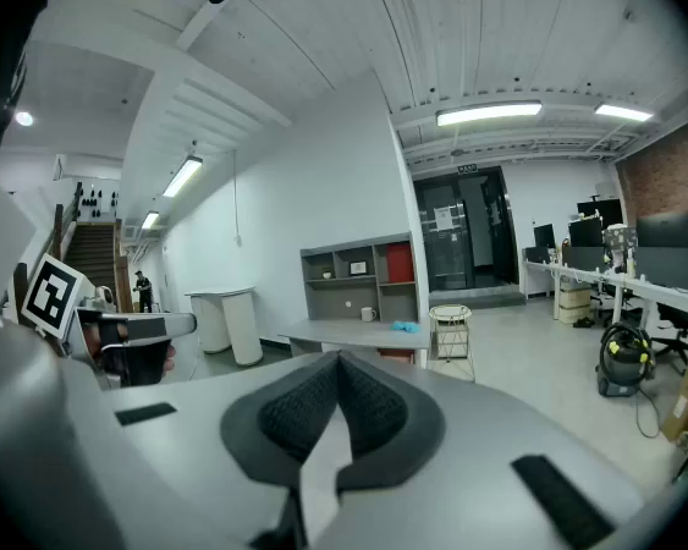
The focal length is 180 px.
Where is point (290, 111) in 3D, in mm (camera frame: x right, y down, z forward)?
(-592, -1783, 1538)

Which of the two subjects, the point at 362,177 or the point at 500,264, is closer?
the point at 362,177

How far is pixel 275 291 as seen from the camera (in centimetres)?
189.0

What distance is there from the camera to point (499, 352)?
1.63 meters

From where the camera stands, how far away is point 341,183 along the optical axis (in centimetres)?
141.6

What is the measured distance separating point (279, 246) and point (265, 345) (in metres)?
1.24

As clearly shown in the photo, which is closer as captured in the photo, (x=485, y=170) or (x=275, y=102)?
(x=275, y=102)

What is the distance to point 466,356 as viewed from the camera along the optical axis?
5.607 ft

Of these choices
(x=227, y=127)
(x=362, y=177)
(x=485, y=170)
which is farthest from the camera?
(x=485, y=170)

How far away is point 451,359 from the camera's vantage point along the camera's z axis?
69.38 inches

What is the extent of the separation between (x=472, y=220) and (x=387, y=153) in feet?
10.98

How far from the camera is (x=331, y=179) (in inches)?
56.99

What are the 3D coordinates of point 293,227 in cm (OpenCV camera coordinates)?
(-48.0, -44.7, 168.3)

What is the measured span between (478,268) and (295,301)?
392.0 centimetres

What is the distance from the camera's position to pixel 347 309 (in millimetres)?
1537

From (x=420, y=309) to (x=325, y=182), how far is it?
127.6cm

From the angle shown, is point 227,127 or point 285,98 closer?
point 285,98

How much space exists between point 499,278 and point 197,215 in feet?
20.15

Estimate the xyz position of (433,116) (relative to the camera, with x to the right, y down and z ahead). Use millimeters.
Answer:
(1054, -1818, 1579)

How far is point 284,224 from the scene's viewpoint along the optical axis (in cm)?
173.1

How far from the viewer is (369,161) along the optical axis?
50.91 inches

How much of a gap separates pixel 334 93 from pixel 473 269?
12.715 feet

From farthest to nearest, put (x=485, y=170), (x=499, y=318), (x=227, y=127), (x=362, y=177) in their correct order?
(x=485, y=170)
(x=499, y=318)
(x=227, y=127)
(x=362, y=177)
